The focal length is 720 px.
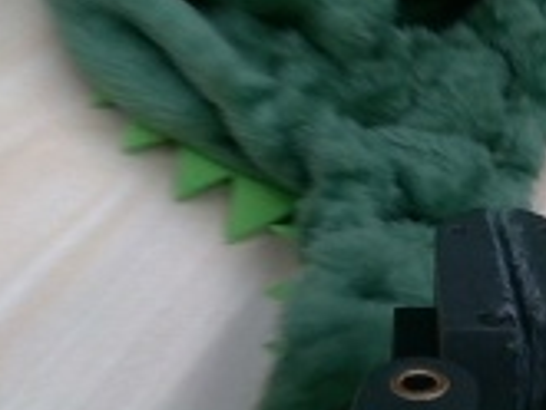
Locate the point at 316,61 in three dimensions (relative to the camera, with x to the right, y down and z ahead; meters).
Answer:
(0.013, -0.041, 0.211)

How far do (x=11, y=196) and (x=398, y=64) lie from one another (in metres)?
0.11

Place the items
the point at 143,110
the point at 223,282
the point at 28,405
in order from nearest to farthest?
the point at 28,405 → the point at 223,282 → the point at 143,110

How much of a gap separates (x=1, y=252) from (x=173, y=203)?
44 millimetres

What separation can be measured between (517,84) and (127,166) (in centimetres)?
11.6

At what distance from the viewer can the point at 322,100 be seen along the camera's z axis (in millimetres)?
203

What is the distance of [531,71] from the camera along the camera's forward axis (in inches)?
8.14

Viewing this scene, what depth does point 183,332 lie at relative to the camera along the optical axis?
0.19 meters

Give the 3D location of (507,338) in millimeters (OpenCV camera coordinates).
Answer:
(26, 15, 75)

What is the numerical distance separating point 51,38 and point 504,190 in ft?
0.50

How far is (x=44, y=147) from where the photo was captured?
222mm

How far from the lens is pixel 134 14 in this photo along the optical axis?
216 mm

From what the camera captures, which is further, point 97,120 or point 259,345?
point 97,120

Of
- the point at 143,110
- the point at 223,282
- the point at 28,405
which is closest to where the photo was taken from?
the point at 28,405

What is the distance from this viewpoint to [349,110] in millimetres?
202

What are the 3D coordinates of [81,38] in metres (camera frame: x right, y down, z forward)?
(-0.053, -0.048, 0.225)

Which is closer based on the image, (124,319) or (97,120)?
(124,319)

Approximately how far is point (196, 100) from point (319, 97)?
0.118 ft

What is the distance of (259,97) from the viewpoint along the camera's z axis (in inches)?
7.94

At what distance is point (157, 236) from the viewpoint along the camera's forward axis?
0.673ft

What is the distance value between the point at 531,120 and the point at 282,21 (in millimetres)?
78

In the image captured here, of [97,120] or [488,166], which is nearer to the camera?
[488,166]

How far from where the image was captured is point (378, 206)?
18.1 centimetres
